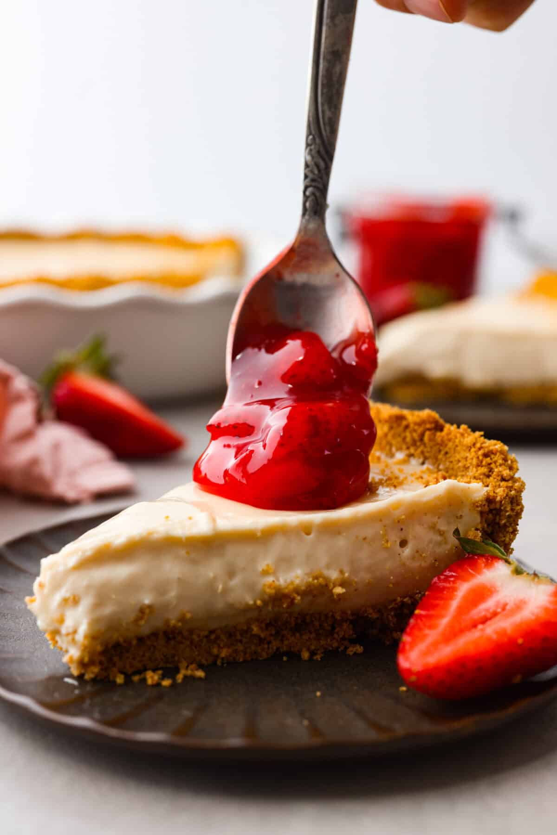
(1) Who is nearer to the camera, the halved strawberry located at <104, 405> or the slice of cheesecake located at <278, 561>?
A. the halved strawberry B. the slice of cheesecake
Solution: B.
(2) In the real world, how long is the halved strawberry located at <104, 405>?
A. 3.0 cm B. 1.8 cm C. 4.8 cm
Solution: C.
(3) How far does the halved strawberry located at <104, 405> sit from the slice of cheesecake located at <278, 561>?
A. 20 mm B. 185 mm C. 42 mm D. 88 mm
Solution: B.
